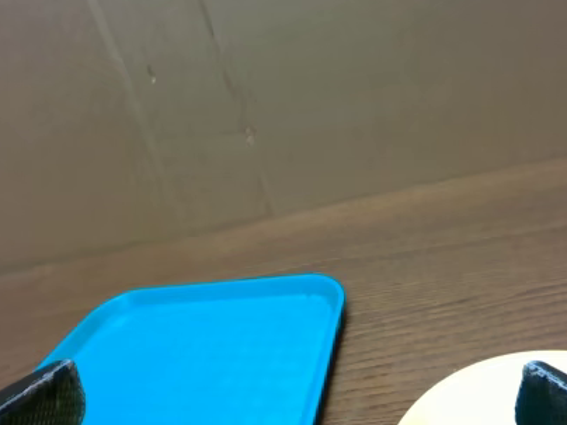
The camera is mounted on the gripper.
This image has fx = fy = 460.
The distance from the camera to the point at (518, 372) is 0.263 m.
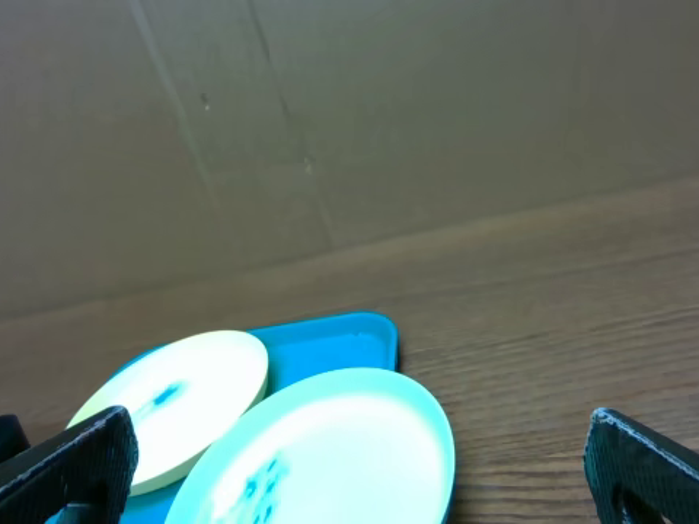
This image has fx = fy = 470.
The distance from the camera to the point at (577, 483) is 0.257 m.
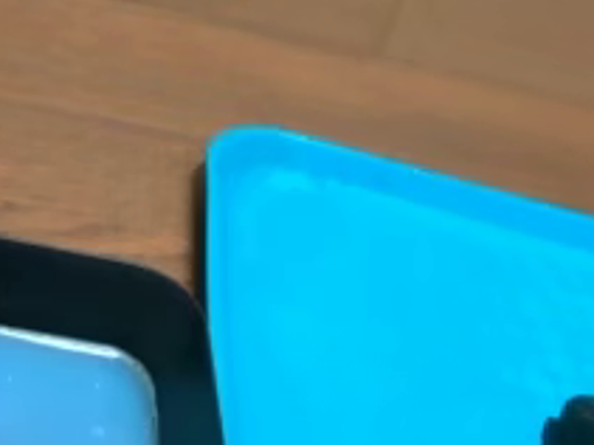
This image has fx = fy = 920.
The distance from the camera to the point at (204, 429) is 0.306 m.
